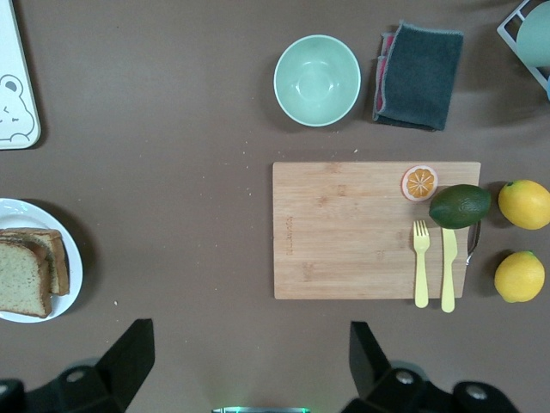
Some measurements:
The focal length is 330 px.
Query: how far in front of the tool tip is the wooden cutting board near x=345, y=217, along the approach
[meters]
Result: 0.383 meters
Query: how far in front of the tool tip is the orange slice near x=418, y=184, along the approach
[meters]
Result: 0.367 meters
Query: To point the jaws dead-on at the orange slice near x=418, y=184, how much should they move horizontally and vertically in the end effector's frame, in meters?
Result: 0.239 meters to the right, then 0.054 meters up
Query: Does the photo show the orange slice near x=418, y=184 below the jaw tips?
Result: no
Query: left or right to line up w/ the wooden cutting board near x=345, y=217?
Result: right
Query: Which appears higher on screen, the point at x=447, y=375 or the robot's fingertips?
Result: the robot's fingertips
